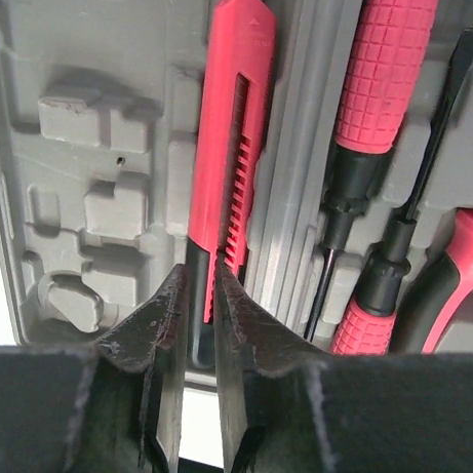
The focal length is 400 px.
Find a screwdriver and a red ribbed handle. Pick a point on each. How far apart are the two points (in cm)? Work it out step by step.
Screwdriver: pixel (397, 16), depth ≈ 11.6 cm
Red ribbed handle: pixel (362, 333), depth ≈ 17.1 cm
Gap in the image plane ≈ 10.8 cm
Depth gap = 17.1 - 11.6 = 5.5 cm
Total distance = √(gap in the image plane² + depth gap²) = √(10.8² + 5.5²) = 12.1 cm
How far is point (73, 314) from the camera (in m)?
0.208
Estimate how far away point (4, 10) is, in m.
0.151
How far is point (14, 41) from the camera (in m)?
0.158
